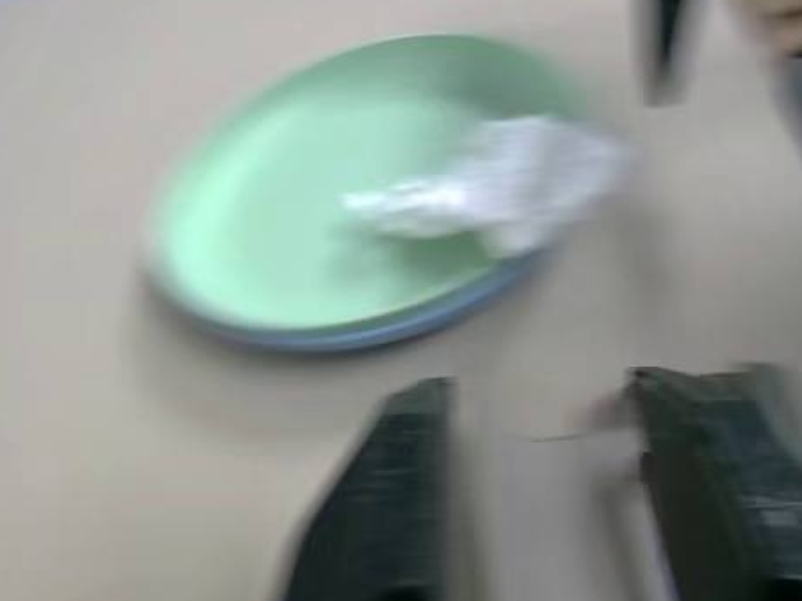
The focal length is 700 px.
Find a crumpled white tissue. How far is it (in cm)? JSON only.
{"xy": [503, 189], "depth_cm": 23.8}
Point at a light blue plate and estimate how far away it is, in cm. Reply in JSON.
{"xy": [438, 307], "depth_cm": 25.3}
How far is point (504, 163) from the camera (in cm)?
24.8
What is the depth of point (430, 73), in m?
0.348
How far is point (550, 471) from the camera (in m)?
0.232
